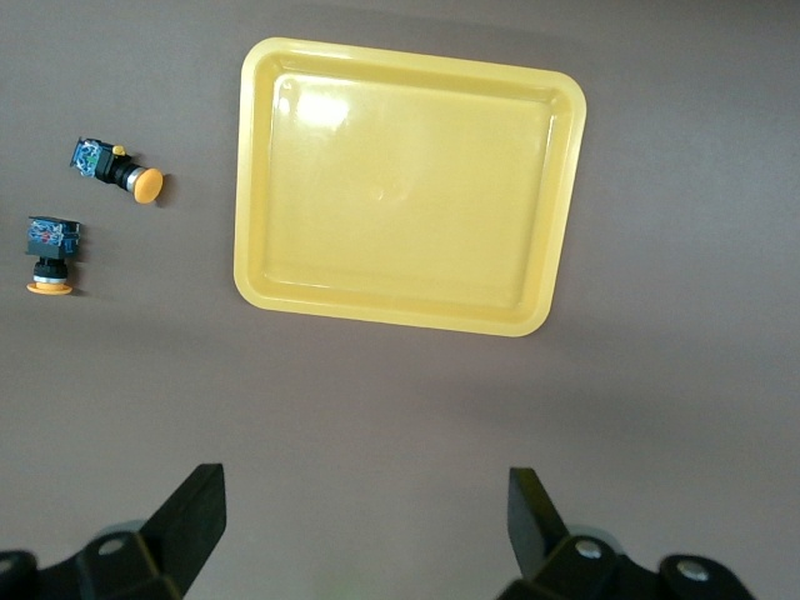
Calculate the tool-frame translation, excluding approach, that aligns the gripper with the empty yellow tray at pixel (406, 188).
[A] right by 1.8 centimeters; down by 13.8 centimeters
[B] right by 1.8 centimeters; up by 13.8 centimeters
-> B
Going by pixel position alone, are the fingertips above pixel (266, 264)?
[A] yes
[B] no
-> B
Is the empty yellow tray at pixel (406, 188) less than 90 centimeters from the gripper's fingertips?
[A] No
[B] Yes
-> B
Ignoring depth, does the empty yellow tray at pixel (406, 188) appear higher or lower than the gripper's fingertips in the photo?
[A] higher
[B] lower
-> A
